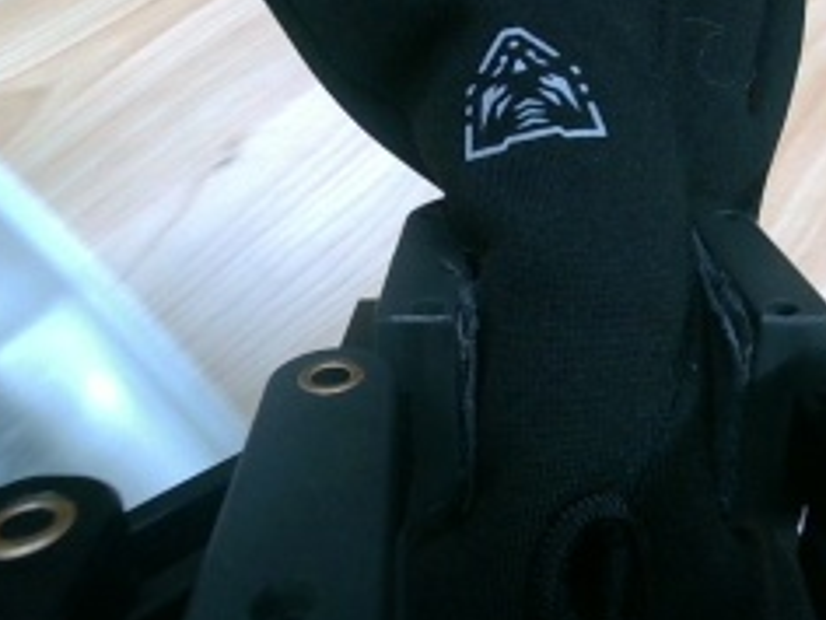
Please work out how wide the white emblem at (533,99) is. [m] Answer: Roughly 0.016 meters
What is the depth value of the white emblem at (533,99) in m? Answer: Roughly 0.100 meters
